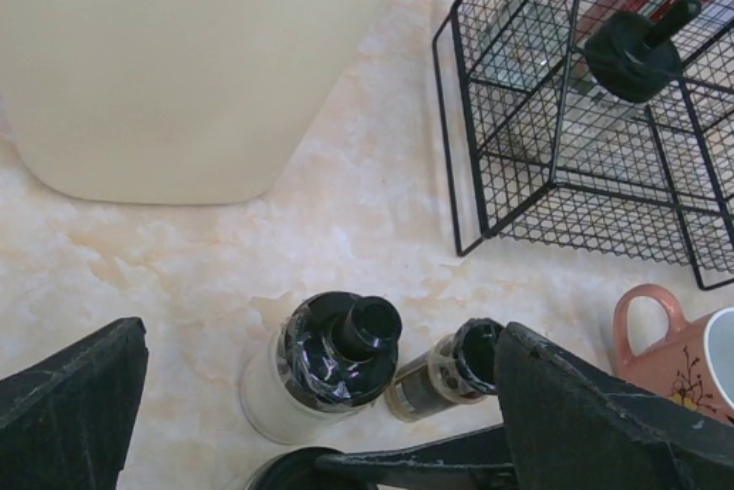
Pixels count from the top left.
Which side of the black cap at (334, 365) needs a block so the small dark spice bottle at (448, 369) can't slide sideways into it, right or left, from the camera's view? right
Would pushing the small dark spice bottle at (448, 369) toward the black cap at (334, 365) send it rightward in this image? no
